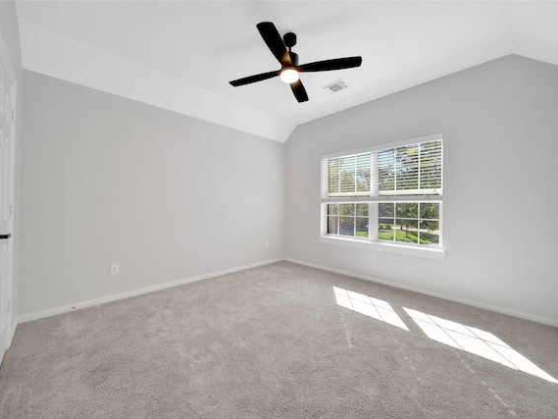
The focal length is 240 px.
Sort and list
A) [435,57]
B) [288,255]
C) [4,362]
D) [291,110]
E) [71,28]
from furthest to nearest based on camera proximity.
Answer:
1. [288,255]
2. [291,110]
3. [435,57]
4. [71,28]
5. [4,362]

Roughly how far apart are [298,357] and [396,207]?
2.53 m

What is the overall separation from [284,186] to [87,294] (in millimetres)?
3543

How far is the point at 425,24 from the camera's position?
2.09 meters

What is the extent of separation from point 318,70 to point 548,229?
8.89ft

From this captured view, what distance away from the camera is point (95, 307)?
8.56 ft

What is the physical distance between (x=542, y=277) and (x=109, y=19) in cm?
472

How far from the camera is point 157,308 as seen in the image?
2616 millimetres

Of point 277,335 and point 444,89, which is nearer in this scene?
point 277,335

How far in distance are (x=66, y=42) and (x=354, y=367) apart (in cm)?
385

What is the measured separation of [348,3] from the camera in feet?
6.24

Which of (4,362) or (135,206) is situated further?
(135,206)

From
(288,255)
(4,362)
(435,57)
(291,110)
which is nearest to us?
(4,362)

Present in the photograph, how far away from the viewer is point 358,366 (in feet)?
5.62

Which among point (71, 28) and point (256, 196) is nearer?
point (71, 28)

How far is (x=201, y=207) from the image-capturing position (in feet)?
12.0

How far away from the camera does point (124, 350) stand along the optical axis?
1864 millimetres

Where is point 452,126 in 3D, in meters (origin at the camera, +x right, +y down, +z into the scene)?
(2.10, -1.01, 2.90)

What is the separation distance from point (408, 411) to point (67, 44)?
13.3 ft

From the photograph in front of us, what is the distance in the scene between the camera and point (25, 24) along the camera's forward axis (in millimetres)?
2080

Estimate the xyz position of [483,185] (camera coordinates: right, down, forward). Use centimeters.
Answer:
(229, -26, 268)

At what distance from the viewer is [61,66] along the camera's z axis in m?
2.40

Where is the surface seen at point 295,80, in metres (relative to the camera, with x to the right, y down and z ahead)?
(0.16, -1.28, 2.36)
